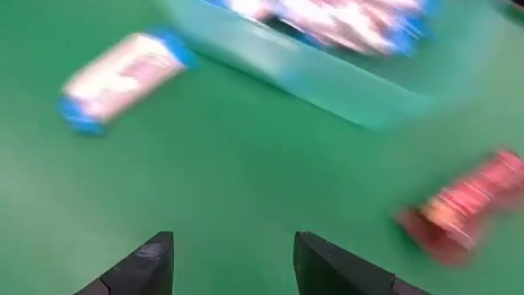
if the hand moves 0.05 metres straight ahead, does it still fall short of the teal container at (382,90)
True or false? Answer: true
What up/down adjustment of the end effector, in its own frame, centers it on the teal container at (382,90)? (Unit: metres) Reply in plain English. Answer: Go 0.036 metres up.
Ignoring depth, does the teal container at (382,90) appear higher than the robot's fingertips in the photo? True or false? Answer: True.
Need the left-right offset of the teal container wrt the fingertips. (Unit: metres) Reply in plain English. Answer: Probably 0.083 metres right.
